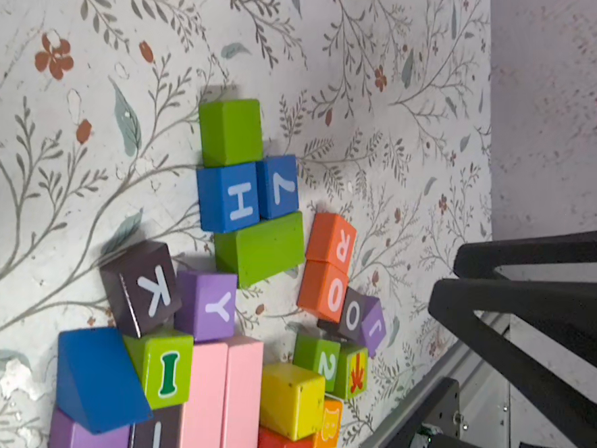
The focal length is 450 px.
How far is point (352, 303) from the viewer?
339mm

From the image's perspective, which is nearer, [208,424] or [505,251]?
[208,424]

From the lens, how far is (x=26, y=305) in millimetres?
154

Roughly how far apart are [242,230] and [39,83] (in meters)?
0.12

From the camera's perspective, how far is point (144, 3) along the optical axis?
20.0cm

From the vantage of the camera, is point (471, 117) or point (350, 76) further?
point (471, 117)

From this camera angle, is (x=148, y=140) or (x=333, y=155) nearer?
(x=148, y=140)

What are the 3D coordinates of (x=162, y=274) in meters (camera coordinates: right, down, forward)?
(-0.060, 0.021, 0.194)

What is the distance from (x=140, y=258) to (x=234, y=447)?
114 mm

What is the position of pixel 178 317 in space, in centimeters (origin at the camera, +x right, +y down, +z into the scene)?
(-5.7, 4.2, 21.2)

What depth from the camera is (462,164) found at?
54.8 centimetres

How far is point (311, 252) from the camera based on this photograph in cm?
31.6

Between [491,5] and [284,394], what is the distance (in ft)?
1.79

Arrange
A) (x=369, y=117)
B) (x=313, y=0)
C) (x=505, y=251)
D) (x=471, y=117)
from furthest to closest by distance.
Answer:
1. (x=471, y=117)
2. (x=369, y=117)
3. (x=313, y=0)
4. (x=505, y=251)

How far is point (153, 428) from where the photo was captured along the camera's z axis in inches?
7.49

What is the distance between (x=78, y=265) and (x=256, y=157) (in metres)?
0.11

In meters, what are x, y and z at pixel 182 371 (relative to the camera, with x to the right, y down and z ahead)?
(-0.052, 0.063, 0.199)

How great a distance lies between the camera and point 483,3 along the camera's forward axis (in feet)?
1.88

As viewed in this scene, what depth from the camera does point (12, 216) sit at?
149 mm

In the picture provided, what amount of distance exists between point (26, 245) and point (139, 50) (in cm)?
10.0

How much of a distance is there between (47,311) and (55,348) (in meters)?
0.01

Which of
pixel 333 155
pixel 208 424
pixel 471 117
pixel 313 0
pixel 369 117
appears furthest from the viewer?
pixel 471 117

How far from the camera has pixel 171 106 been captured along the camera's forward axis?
0.709ft
